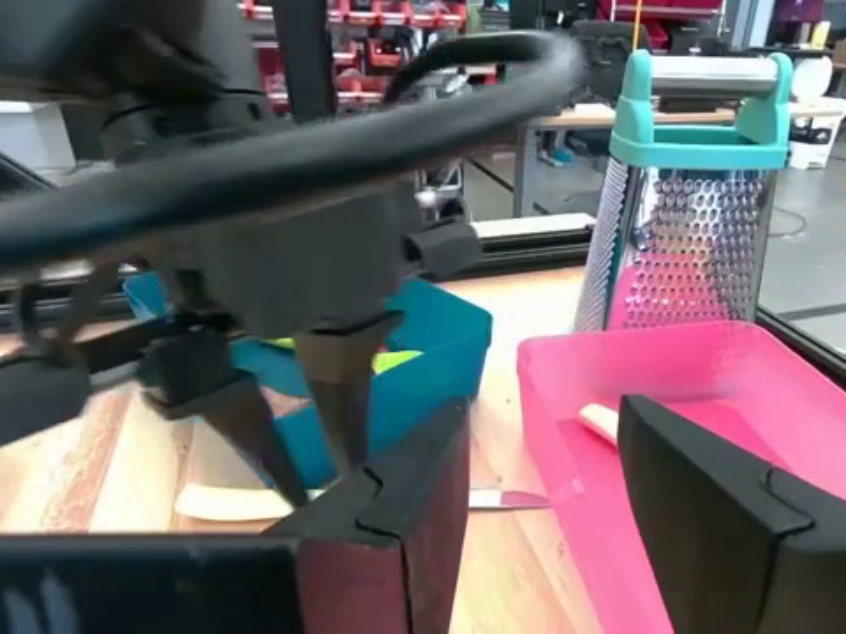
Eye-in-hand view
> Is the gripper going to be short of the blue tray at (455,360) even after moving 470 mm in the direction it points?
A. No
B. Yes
A.
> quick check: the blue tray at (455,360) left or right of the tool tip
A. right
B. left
B.
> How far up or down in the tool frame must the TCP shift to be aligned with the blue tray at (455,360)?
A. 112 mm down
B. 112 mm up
A.
